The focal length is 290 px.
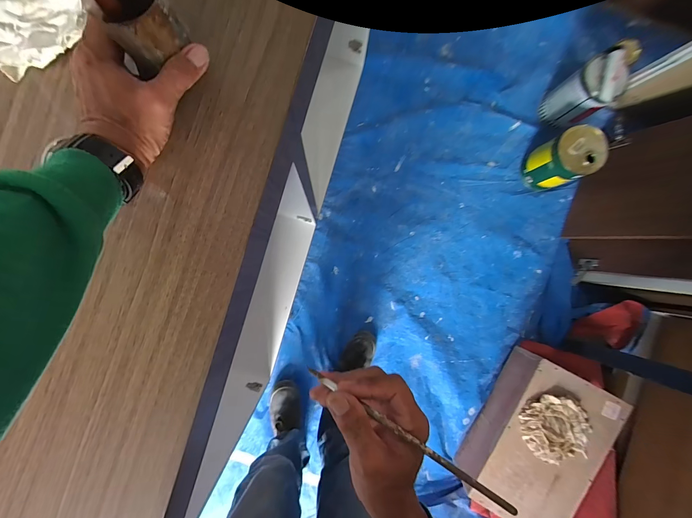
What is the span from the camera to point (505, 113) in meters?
1.11

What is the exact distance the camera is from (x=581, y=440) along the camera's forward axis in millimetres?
860

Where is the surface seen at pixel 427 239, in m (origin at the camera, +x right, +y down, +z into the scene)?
(0.307, -0.074, 1.095)

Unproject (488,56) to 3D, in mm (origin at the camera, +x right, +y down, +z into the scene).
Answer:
(537, -761, 1094)

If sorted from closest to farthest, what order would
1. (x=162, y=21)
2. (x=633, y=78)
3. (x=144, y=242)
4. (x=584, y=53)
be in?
(x=162, y=21), (x=144, y=242), (x=633, y=78), (x=584, y=53)

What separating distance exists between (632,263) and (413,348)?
2.366 feet

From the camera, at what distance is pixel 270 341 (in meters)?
1.05

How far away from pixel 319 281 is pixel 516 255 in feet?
2.48

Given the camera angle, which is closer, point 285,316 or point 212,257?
point 212,257

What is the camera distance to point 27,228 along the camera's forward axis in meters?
0.19

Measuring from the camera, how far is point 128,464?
0.30 m

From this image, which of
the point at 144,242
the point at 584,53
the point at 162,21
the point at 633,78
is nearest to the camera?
the point at 162,21

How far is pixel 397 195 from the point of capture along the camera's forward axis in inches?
43.45

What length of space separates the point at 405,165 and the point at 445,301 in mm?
536

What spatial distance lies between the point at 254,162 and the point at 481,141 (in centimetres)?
106.0

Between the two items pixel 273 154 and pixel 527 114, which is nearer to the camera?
pixel 273 154

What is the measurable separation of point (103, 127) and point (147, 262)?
130 millimetres

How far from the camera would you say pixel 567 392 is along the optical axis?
864 millimetres

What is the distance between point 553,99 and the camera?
1062 mm

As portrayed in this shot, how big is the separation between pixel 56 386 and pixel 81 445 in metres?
0.07

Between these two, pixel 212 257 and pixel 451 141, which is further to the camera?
pixel 451 141

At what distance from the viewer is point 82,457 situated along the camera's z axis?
0.30 meters

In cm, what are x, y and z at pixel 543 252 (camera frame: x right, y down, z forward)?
(76.4, -2.5, 112.7)
